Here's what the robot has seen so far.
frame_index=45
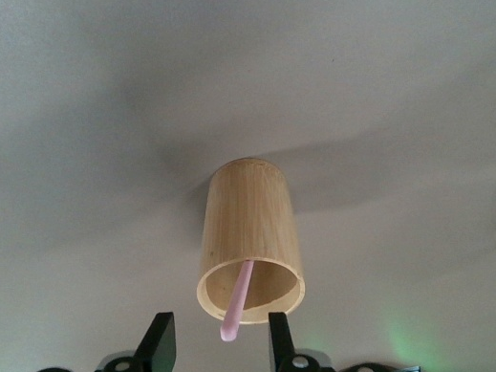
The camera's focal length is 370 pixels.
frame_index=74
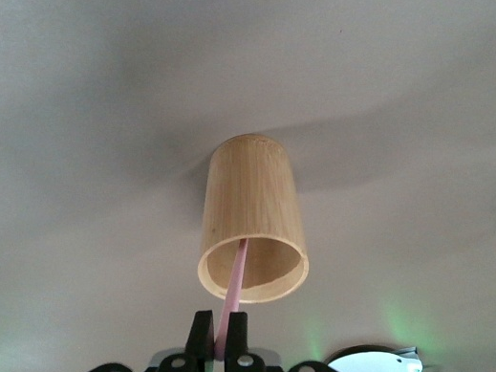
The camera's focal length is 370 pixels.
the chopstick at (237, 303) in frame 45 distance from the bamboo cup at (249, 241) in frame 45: 6.1 centimeters
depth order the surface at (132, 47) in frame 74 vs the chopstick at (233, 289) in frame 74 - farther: the surface at (132, 47) in frame 74
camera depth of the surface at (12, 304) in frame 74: 51.3 centimeters
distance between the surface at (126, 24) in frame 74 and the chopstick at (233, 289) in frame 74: 21.5 centimeters
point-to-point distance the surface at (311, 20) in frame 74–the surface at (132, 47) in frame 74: 14.1 centimeters
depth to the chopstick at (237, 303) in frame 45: 21.1 centimeters
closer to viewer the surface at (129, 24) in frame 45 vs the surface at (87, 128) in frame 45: the surface at (129, 24) in frame 45
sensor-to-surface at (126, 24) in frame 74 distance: 28.2 centimeters
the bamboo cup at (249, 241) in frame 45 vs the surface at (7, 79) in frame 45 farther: the surface at (7, 79) in frame 45
